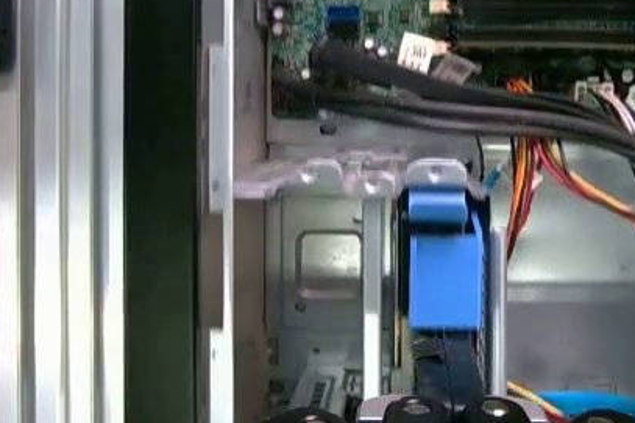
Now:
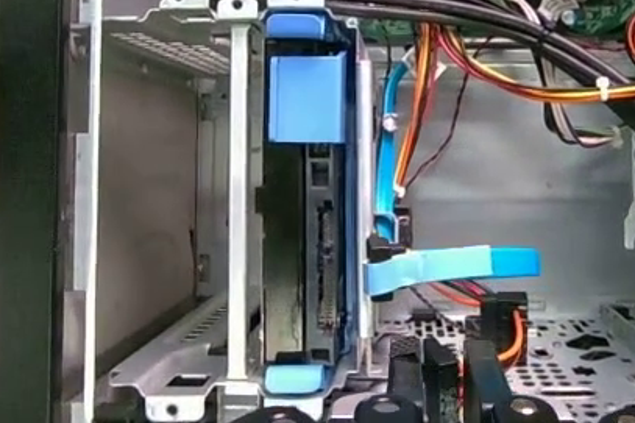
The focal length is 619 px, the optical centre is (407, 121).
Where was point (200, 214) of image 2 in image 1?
[269, 299]
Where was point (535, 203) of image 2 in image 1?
[609, 287]
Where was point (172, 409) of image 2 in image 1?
out of view
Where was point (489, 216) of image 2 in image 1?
[562, 299]
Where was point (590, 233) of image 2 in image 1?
out of view
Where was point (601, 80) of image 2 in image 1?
out of view
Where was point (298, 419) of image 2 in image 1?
on the gripper
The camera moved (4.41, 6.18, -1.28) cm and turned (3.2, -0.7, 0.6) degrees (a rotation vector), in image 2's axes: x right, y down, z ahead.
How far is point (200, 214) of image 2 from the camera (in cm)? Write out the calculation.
Same point in image 1: (269, 299)
Lens distortion: small
Corrected for the turn = (269, 299) rotated by (-3.2, 0.7, -0.6) degrees = (277, 338)
Shift in y = 338 - 214 = 124 px
Pixels from centre = 338 - 121 = 217 px
Depth = (focal length * move down - pixels from centre * move ahead) / shift = (619 * 6.18 - 217 * (-1.28)) / 124 = (3825.42 - (-277.76)) / 124 = 4103.18 / 124 = 33.1 cm
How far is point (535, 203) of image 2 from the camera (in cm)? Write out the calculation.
Same point in image 1: (609, 287)
Lens distortion: small
Corrected for the turn = (609, 287) rotated by (-3.2, 0.7, -0.6) degrees = (623, 323)
Shift in y = 323 - 203 = 120 px
Pixels from centre = 323 - 121 = 202 px
Depth = (focal length * move down - pixels from centre * move ahead) / shift = (619 * 6.18 - 202 * (-1.28)) / 120 = (3825.42 - (-258.56)) / 120 = 4083.98 / 120 = 34.0 cm
